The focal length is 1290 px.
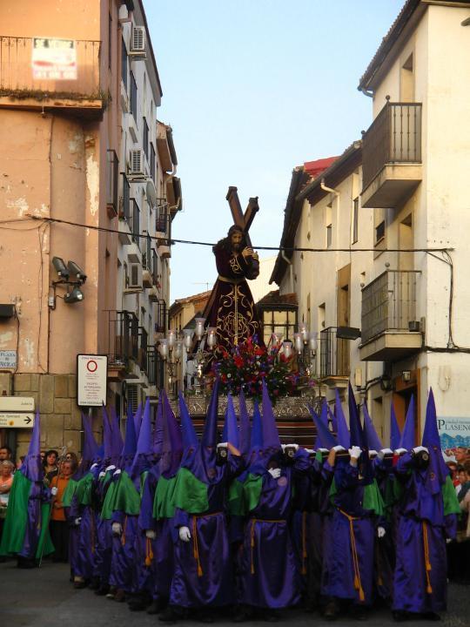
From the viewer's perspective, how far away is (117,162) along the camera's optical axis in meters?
26.0

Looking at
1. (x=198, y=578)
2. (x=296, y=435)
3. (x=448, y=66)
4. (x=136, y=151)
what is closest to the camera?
(x=198, y=578)

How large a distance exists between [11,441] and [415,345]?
7201 mm

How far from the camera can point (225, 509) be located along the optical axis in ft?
42.6

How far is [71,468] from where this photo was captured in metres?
18.4

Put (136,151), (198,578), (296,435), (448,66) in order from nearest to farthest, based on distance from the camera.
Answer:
1. (198,578)
2. (296,435)
3. (448,66)
4. (136,151)

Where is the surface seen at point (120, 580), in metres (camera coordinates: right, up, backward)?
(-1.23, -2.88, -13.88)

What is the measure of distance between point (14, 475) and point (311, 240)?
19.4 m

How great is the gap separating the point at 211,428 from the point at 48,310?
35.1ft

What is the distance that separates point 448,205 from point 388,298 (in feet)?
6.38

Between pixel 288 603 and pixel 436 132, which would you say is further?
pixel 436 132

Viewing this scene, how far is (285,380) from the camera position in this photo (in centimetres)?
1738

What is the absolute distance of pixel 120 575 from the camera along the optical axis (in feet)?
45.6

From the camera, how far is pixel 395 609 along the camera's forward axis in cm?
1229

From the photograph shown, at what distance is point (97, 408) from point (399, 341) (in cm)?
566

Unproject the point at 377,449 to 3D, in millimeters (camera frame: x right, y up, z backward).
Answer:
(1507, -1443, -13633)

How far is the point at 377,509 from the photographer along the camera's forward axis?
1295cm

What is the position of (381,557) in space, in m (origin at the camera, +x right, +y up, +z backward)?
(1.53, -2.54, -13.39)

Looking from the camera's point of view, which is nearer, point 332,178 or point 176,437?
point 176,437

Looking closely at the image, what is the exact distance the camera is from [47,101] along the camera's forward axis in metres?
23.0

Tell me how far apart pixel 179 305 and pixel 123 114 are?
110ft

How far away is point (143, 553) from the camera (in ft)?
44.2

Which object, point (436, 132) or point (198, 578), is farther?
point (436, 132)
